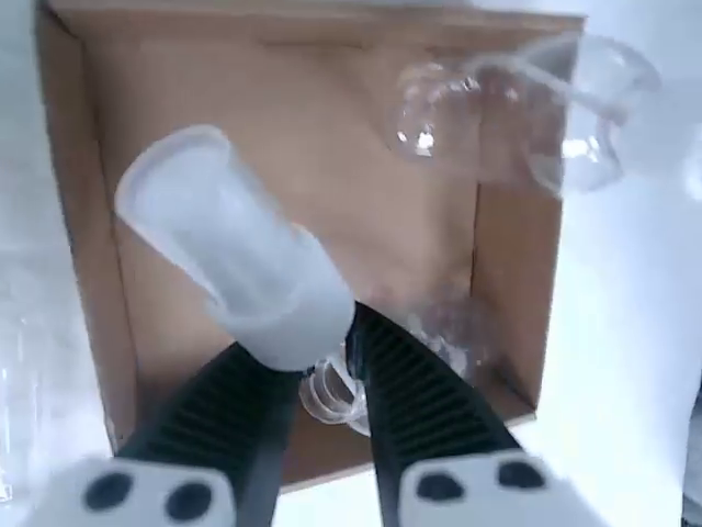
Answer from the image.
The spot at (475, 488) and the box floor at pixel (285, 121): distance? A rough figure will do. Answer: 16 cm
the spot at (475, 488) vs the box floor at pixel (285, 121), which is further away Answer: the box floor at pixel (285, 121)
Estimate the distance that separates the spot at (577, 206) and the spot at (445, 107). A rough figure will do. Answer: 9 cm
